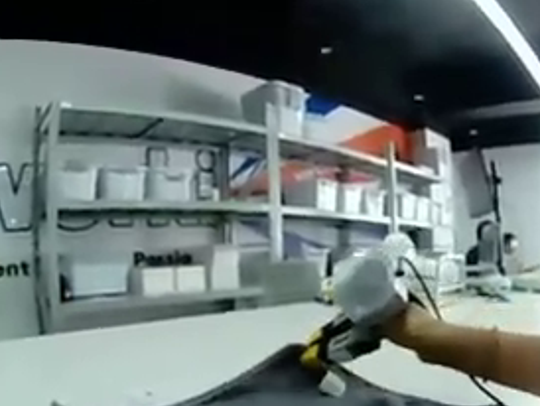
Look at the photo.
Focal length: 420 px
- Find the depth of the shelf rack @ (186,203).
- 2.63 m.
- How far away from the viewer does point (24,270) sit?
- 2.32 m.
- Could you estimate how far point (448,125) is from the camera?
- 5.62 m.
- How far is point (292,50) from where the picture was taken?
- 3.54 m.
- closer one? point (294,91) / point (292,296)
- Point (292,296).
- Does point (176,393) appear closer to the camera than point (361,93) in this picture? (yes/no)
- Yes.
